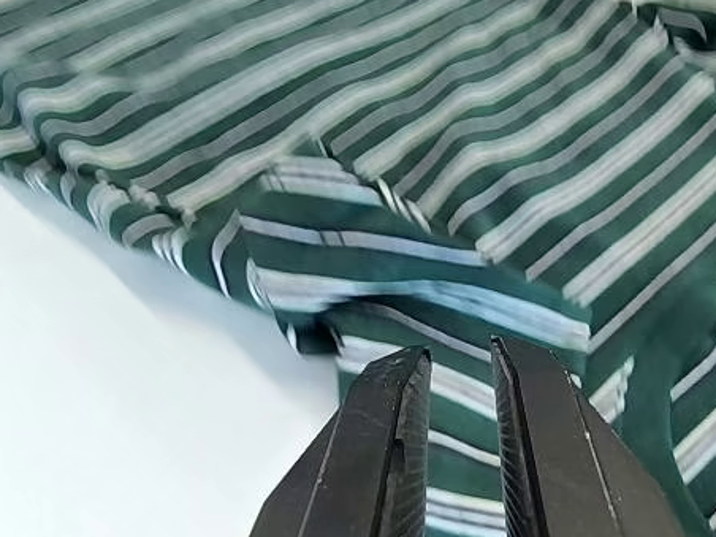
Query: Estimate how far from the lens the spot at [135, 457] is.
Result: 7.2 in.
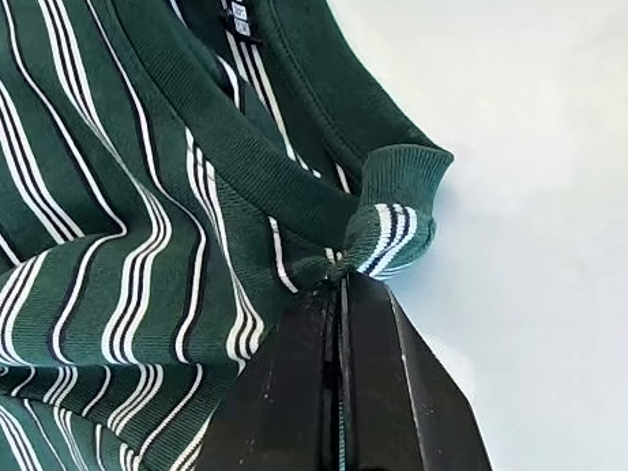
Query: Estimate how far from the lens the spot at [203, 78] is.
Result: 5.3 in.
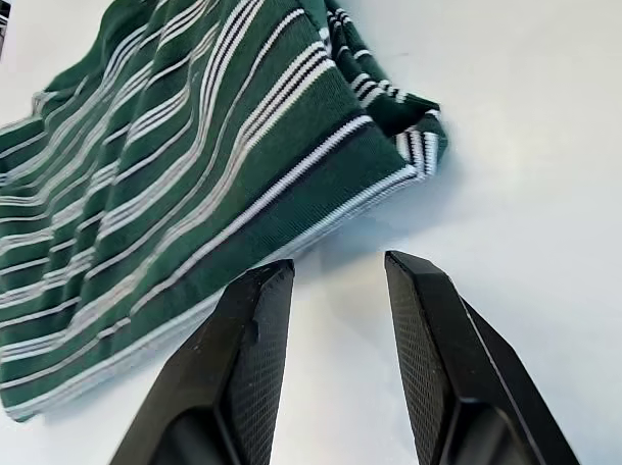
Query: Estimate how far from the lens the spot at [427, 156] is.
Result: 4.1 in.
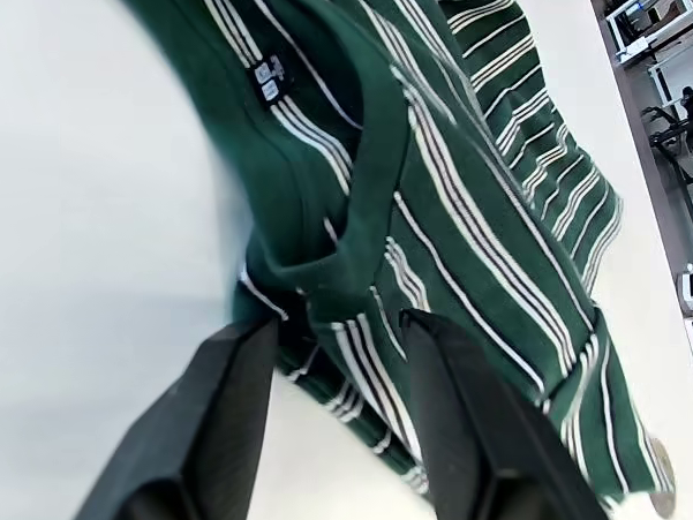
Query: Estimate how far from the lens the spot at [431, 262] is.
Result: 5.9 in.
